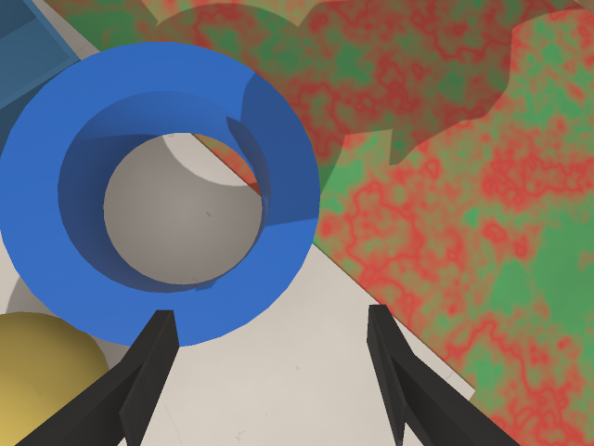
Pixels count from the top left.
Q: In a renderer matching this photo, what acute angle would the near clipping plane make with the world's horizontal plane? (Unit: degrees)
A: Around 11 deg
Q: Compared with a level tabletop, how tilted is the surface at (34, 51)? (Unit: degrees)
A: Around 0 deg
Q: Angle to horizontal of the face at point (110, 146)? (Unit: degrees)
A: Around 90 deg
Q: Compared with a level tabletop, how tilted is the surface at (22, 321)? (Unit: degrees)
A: Around 77 deg
